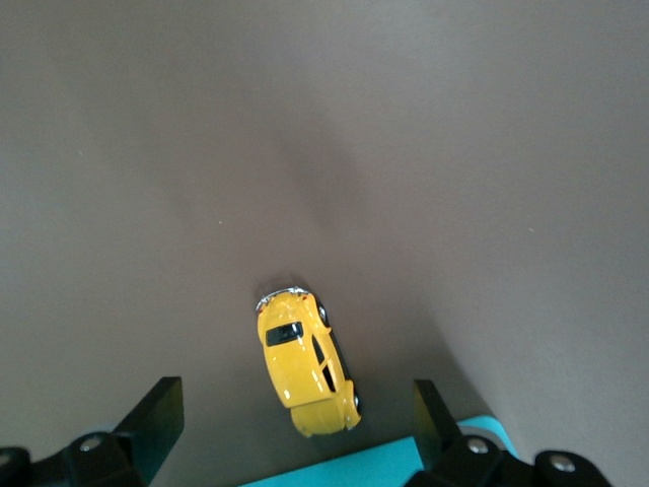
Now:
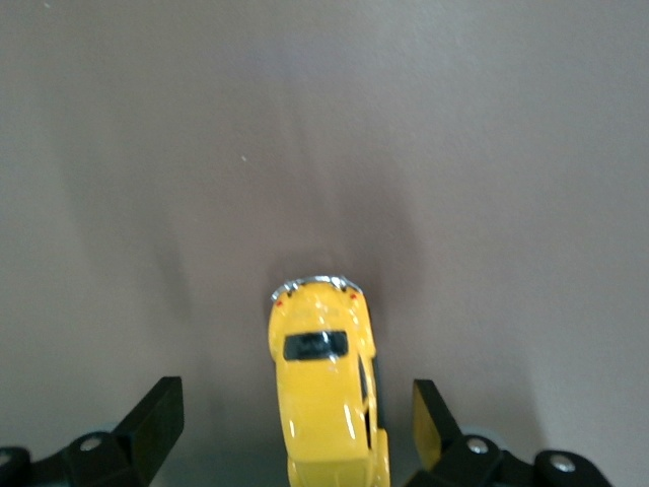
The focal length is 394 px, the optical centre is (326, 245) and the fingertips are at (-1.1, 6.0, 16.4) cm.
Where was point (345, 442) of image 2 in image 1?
[315, 390]
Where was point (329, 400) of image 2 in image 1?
[300, 366]
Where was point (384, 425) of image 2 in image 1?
[350, 377]
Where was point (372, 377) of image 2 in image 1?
[330, 347]
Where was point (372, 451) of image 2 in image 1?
[337, 394]
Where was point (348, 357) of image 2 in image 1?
[305, 337]
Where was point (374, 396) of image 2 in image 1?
[334, 358]
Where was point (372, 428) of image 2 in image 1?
[334, 379]
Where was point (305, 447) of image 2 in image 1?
[291, 397]
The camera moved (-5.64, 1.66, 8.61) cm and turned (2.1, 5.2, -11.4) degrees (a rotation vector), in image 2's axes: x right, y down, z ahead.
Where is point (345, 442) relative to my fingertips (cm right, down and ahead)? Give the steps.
Match in image 1: (315, 390)
Lens distortion: small
With the camera's turn undone = (315, 390) rotated by (-2.1, -5.2, 11.4) degrees = (248, 399)
Parallax in x = 248 − 345 = -97 px
Pixels from centre = 248 − 326 = -78 px
Depth = (focal length × move right − pixels from centre × move ahead) / parallax = (394 × (-5.64) − (-78) × 8.61) / (-97) = (-2222.16 − (-671.58)) / (-97) = -1550.58 / (-97) = 16.0 cm
Right of the camera = (x − centre x) × depth / focal length = (345 − 326) × 16.0 / 394 = 0.8 cm
Down from the camera = (y − centre y) × depth / focal length = (442 − 245) × 16.0 / 394 = 8.0 cm
Offset = (right, down, depth) − fingertips = (0.8, 8.0, 16.0) − (-1.1, 6.0, 16.4) = (1.9, 2.0, -0.4) cm
Between the fingers? no
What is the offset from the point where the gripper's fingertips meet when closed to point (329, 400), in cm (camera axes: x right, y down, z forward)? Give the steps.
Match in image 1: (300, 366)
Lens distortion: small
With the camera's turn undone = (300, 366) rotated by (-2.1, -5.2, 11.4) degrees = (238, 372)
Parallax in x = 238 − 329 = -91 px
Pixels from centre = 238 − 326 = -88 px
Depth = (focal length × move right − pixels from centre × move ahead) / parallax = (394 × (-5.64) − (-88) × 8.61) / (-91) = (-2222.16 − (-757.68)) / (-91) = -1464.48 / (-91) = 16.1 cm
Right of the camera = (x − centre x) × depth / focal length = (329 − 326) × 16.1 / 394 = 0.1 cm
Down from the camera = (y − centre y) × depth / focal length = (400 − 245) × 16.1 / 394 = 6.3 cm
Offset = (right, down, depth) − fingertips = (0.1, 6.3, 16.1) − (-1.1, 6.0, 16.4) = (1.2, 0.3, -0.3) cm
Between the fingers? yes
